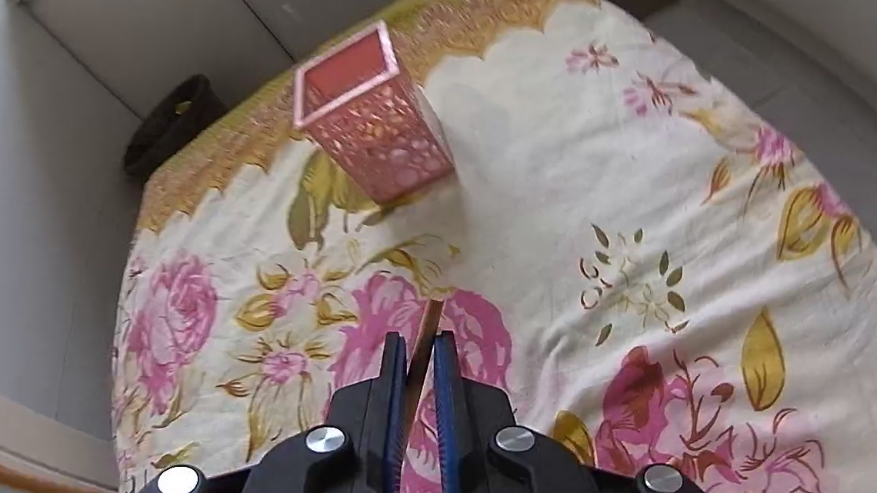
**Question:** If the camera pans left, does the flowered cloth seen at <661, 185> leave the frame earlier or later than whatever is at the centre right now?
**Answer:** Earlier

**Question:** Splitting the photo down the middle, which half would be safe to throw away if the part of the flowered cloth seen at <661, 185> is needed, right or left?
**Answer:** Left

